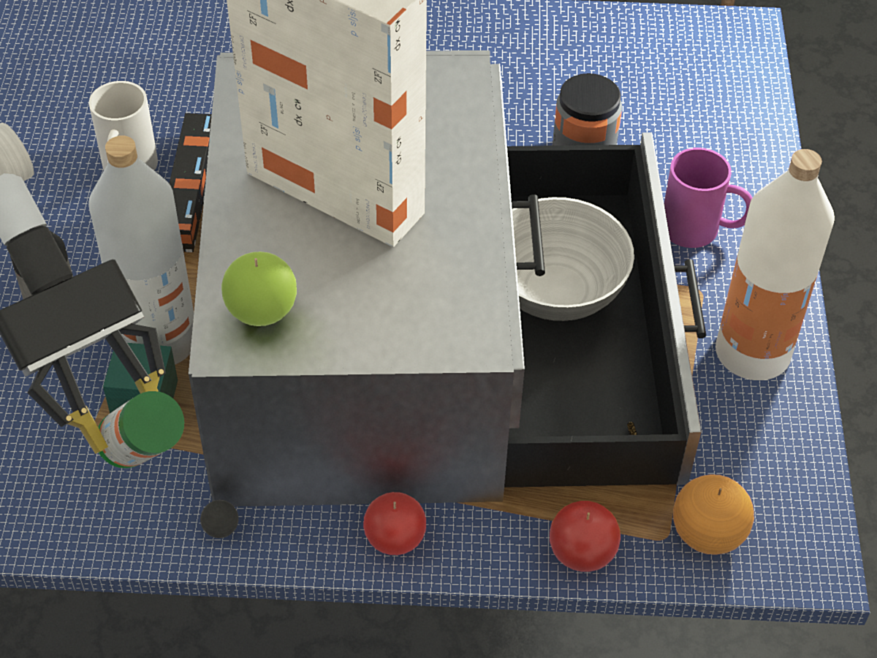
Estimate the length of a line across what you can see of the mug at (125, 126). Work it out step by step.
True span: about 6.9 cm
Endpoints: (95, 132), (151, 122)
Span in the image = sqrt((151 - 95)^2 + (132 - 122)^2) = 57 px
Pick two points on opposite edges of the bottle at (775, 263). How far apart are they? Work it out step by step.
True span: about 8.6 cm
Endpoints: (738, 252), (816, 276)
Span in the image = sqrt((816 - 738)^2 + (276 - 252)^2) = 82 px
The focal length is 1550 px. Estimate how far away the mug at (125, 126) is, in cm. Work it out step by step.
Distance = focal length * true span / span in the image = 1550 * 6.9 / 57 = 187.6 cm
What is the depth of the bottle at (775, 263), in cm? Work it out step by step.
Distance = focal length * true span / span in the image = 1550 * 8.6 / 82 = 162.6 cm
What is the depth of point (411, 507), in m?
1.595
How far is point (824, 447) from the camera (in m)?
1.718
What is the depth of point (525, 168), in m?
1.898
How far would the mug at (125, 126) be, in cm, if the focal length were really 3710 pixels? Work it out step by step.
Distance = focal length * true span / span in the image = 3710 * 6.9 / 57 = 449.1 cm
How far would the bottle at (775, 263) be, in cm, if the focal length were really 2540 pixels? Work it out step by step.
Distance = focal length * true span / span in the image = 2540 * 8.6 / 82 = 266.4 cm
